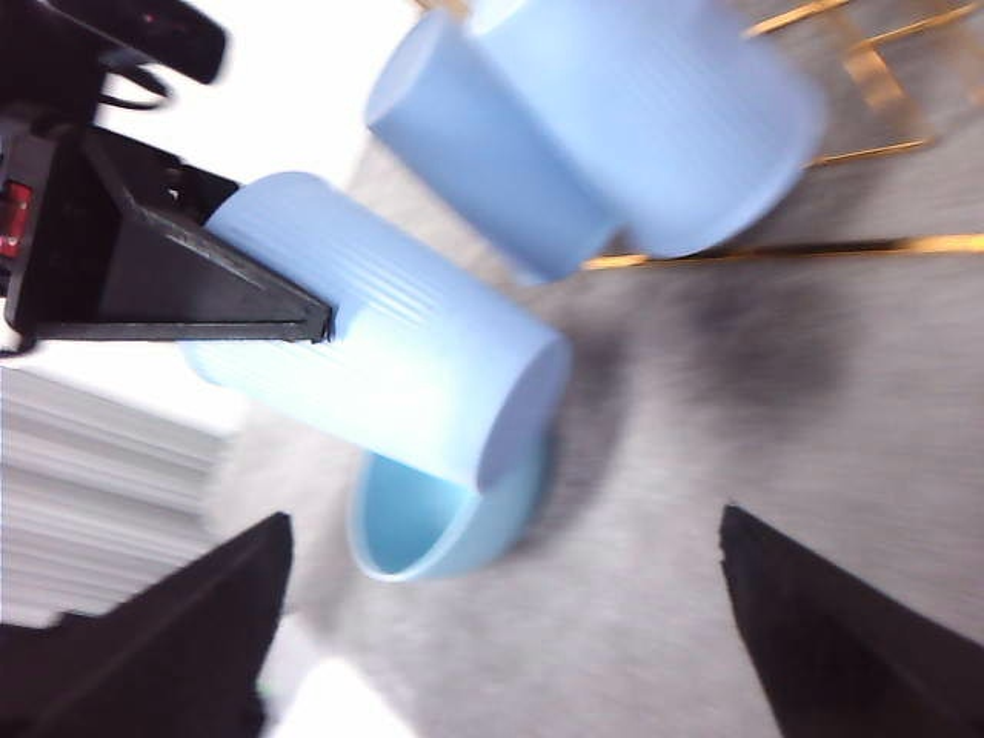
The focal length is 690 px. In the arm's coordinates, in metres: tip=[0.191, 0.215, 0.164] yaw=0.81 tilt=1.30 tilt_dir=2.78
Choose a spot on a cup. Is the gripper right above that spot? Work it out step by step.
Cup: pixel (386, 371)
Spot straight below the gripper: (928, 686)
Error right in the image: about -0.054 m
Error up in the image: about 0.074 m
Image right, in the arm's axes = (cos(yaw), sin(yaw)) = (cos(0.81), sin(0.81)) = (0.689, 0.724)
Image up, in the arm's axes = (-sin(yaw), cos(yaw)) = (-0.724, 0.689)
Move = error right * image right + error up * image up = -0.054 * (0.689, 0.724) + 0.074 * (-0.724, 0.689) = (-0.091, 0.012) m
Goal = tip + move = (0.191, 0.215) + (-0.091, 0.012) = (0.100, 0.227) m
Length of the move = sqrt((-0.091)^2 + 0.012^2) = 0.092 m
Lined up (within 0.02 m)? 0.092 >= 0.02, so no
